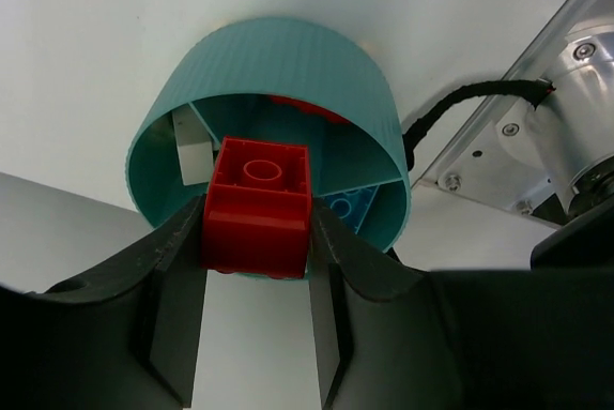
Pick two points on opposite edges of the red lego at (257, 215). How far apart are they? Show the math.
Physical span ~ 4.6 cm
Opposite edges: (251, 273), (266, 143)
Apparent span = sqrt((266 - 251)**2 + (273 - 143)**2) = 131 px
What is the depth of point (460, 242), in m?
0.362
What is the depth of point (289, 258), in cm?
13.0
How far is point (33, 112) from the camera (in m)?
0.327
